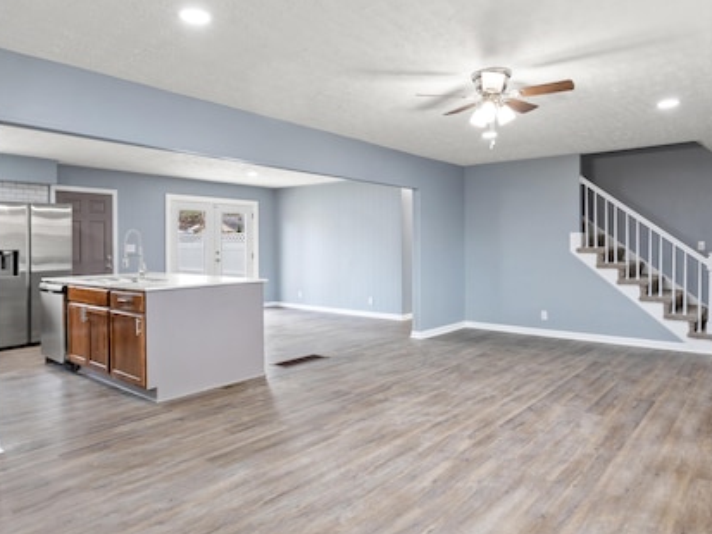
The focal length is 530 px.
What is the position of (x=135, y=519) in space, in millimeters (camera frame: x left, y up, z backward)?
(1027, -1169, -2464)

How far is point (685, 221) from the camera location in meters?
7.25

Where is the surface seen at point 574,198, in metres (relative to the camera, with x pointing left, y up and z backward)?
(-2.90, 0.91, -7.13)

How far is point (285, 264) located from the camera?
10.7 m

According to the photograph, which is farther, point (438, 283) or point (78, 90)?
point (438, 283)

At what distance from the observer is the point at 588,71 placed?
379 cm

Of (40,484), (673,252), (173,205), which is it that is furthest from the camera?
(173,205)

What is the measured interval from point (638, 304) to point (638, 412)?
2.97 m

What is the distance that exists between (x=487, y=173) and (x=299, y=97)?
4309 millimetres

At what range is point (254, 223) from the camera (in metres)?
10.5

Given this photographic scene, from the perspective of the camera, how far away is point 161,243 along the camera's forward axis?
9.04 meters

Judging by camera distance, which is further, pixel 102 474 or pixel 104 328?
pixel 104 328

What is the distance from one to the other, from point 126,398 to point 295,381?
146cm

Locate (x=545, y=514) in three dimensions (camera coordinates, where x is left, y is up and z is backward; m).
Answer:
(-0.88, -1.16, -2.56)

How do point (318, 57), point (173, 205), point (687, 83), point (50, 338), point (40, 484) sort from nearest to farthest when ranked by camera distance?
point (40, 484)
point (318, 57)
point (687, 83)
point (50, 338)
point (173, 205)

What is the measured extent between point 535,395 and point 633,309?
9.68 feet

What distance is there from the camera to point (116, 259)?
840cm

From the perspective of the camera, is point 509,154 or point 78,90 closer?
point 78,90

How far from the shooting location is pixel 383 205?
30.0ft

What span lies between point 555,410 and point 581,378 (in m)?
1.17

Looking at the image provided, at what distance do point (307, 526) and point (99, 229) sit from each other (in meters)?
7.23

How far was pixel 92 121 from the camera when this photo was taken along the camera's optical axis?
3.62 meters

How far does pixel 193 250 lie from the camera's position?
9684 mm
